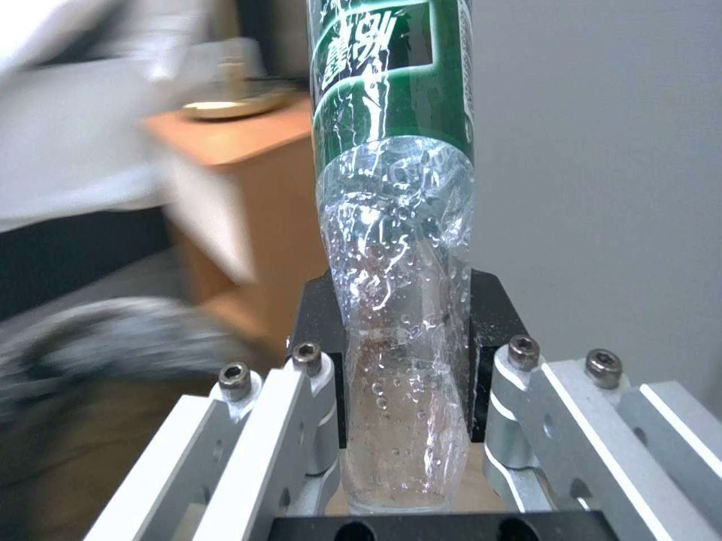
What distance is the surface at column 277, row 346 from the camera at in centimeters? Round it. Digits only.
66
Tell me the distance from the camera to the surface at column 102, row 191. [centimeters] Round it. Digits only.
83
Depth estimate for the surface at column 74, row 159, please. [centimeters] Round it. Digits only.
79
How much distance separates the camera from the surface at column 287, row 145 in centimeters? Round it. Digits only.
57
From the camera's point of view, is the surface at column 247, row 242 or the surface at column 0, row 156 farther away?
surface at column 0, row 156
Tell me the distance from the viewpoint to the surface at column 22, row 222. [centimeters] Round it. Digits only.
75
The surface at column 22, row 222 and the surface at column 102, row 191: distance in centimeters? Round it. Digits only.
15
